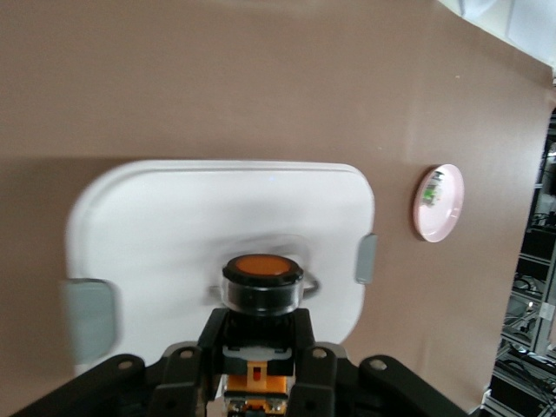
### Farther one, the orange cap near [262, 267] or the box near [174, 226]?
(A) the orange cap
(B) the box
B

### does the point at [302, 97] sit closer to the lens than the point at [122, 218] does
(A) No
(B) Yes
A

### Estimate the distance between the camera and the point at [473, 404].
(A) 292.3 cm
(B) 79.8 cm
(C) 189.7 cm
(D) 123.1 cm
D

### Is it the point at [261, 274] or the point at [105, 323] that's farther from the camera?
(A) the point at [105, 323]
(B) the point at [261, 274]
A

### between the point at [516, 206] and the point at [188, 41] which is further from camera
(A) the point at [188, 41]
(B) the point at [516, 206]
B

### What's the spatial distance between the point at [516, 206] and the point at [105, 323]?
(A) 123.5 cm
(B) 399.1 cm
(C) 222.0 cm
A

